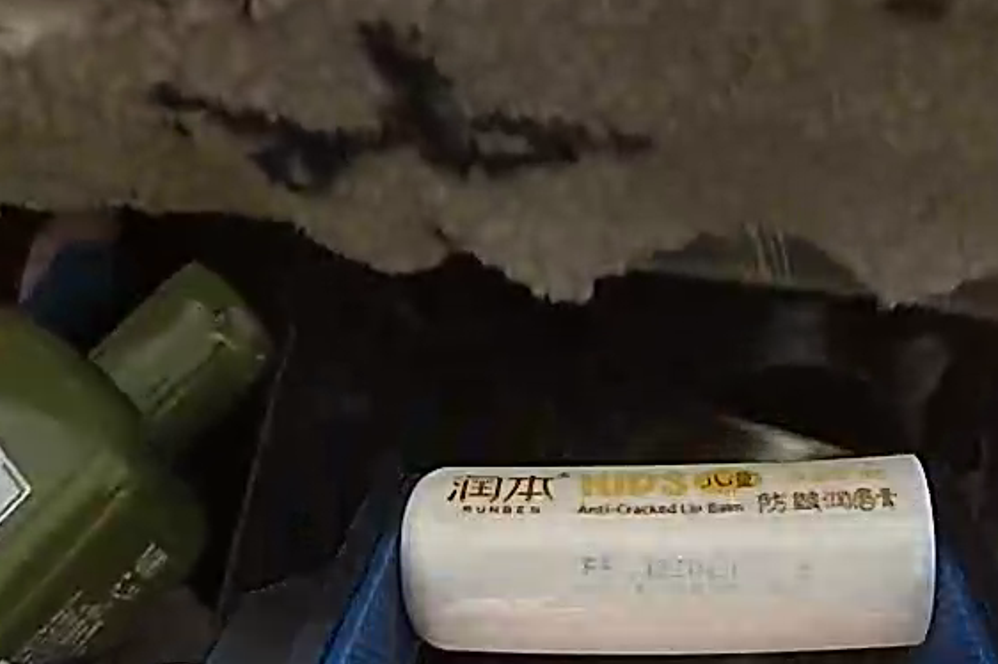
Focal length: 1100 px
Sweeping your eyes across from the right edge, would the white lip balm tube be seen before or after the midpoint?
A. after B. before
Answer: B
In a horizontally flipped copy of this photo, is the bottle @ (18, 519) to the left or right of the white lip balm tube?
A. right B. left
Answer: A
